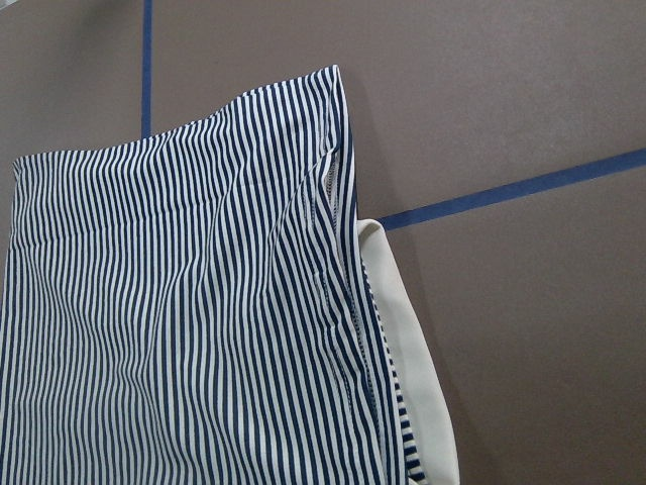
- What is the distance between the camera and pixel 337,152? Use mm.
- 314 mm
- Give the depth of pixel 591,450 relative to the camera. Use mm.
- 228 mm
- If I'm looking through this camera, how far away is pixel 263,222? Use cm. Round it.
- 33 cm
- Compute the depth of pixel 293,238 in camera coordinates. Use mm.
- 305 mm
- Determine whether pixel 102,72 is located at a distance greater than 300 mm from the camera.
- yes
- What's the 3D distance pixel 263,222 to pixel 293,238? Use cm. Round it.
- 3 cm
